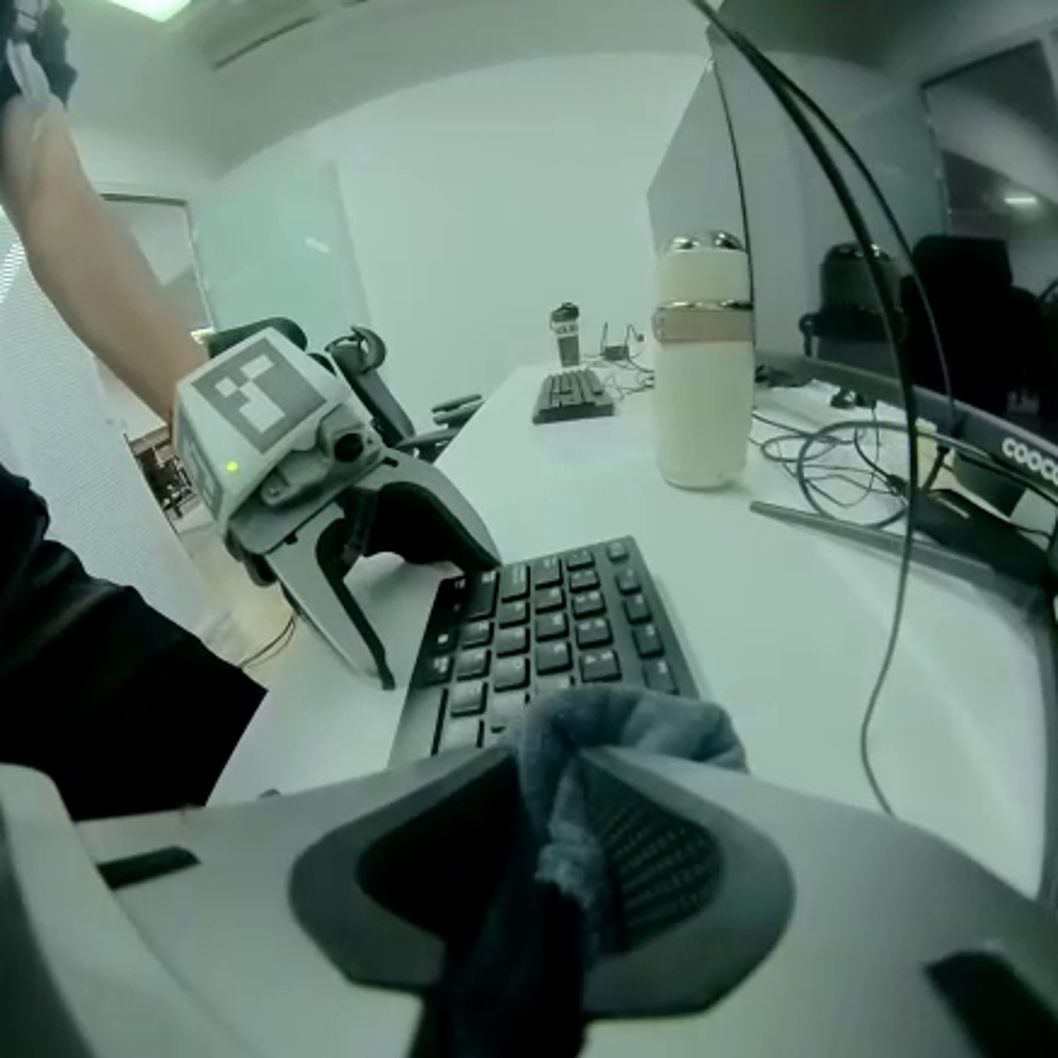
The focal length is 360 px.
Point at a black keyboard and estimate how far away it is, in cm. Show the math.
Pixel: (521, 633)
Endpoints: (415, 674), (667, 615)
Size in the image = sqrt((667 - 415)**2 + (674 - 615)**2) = 259 px
Actual size ~ 12.6 cm
Depth = focal length * actual size / size in the image = 360 * 12.6 / 259 = 17.5 cm
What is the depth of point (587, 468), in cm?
39.9
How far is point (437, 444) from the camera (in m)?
1.164
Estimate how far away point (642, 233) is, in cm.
149.2
